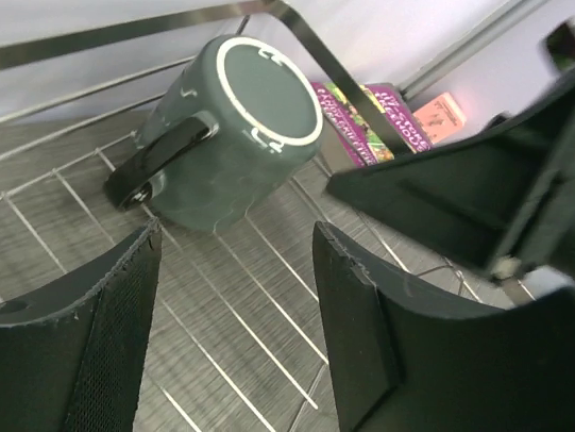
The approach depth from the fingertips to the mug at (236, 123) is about 6.1 cm.
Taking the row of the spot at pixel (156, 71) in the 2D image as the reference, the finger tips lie below it.
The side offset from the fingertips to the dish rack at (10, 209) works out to 12.5 cm to the left.
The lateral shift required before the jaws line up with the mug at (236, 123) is 0.3 cm to the left.
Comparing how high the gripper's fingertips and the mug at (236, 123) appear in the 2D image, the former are lower.
